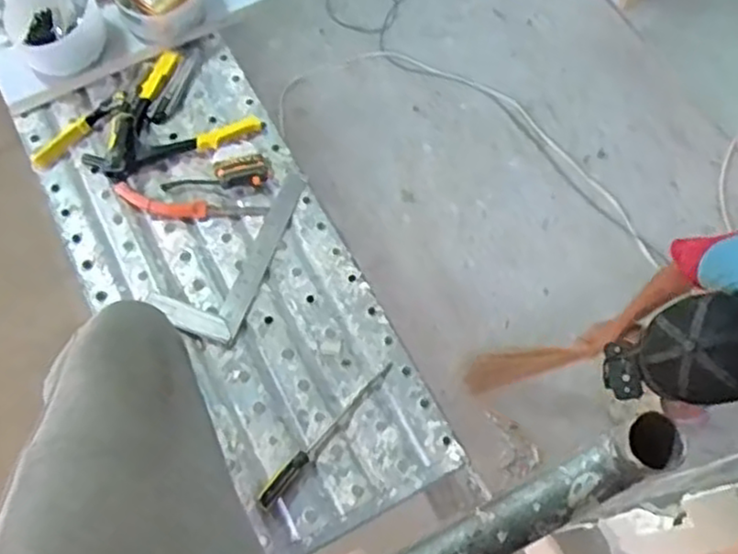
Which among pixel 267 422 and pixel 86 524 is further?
pixel 267 422

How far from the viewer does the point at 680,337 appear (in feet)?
3.635

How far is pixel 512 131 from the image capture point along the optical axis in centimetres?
267.4

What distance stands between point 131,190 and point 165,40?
0.862 ft

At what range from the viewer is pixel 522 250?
245.4cm

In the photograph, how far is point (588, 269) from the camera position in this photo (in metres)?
2.352

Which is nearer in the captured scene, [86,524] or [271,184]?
[86,524]

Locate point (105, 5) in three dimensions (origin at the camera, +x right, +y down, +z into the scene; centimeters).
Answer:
(-43.6, -45.1, 115.0)

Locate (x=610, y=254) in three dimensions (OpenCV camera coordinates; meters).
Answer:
(0.782, -0.073, 2.365)

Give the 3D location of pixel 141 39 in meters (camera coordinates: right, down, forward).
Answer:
(-0.390, -0.407, 1.195)

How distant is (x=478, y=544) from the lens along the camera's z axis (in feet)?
1.704

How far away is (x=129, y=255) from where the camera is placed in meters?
1.048

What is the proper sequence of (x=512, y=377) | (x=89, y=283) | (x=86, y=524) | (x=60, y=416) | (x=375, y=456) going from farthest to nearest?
1. (x=512, y=377)
2. (x=89, y=283)
3. (x=375, y=456)
4. (x=60, y=416)
5. (x=86, y=524)

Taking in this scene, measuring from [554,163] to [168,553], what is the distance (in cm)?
240.4

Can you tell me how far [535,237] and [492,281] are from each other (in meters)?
0.296

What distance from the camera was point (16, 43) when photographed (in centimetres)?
118.9

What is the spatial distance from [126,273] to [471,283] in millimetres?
1439

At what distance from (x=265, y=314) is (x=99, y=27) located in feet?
1.843

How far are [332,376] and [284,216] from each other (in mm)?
260

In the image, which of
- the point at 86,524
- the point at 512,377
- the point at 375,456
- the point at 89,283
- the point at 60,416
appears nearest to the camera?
the point at 86,524

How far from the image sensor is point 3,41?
3.860 ft

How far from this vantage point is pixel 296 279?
1047 mm

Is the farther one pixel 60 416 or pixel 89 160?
pixel 89 160
